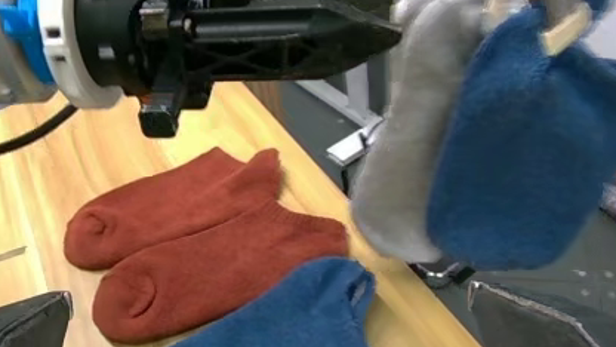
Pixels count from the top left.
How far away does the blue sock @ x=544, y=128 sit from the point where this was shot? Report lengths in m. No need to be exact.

0.25 m

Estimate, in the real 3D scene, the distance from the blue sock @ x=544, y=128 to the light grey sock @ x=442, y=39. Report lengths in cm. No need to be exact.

6 cm

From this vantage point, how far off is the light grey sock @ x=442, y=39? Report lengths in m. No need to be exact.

0.25 m

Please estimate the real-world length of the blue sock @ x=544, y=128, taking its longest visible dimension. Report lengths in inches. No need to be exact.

5 in

